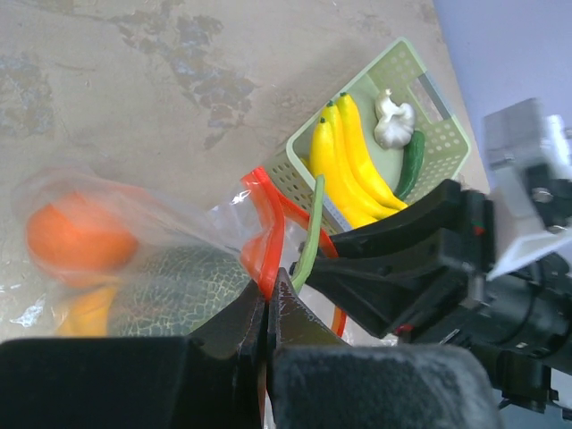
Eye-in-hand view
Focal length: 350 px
front-most of the spot at x=164, y=155, the spot at x=535, y=245 = spot at x=535, y=245
estimated depth of the spot at x=325, y=209 (metres) = 0.385
lens-to-spot at x=89, y=51 distance (metres) = 0.355
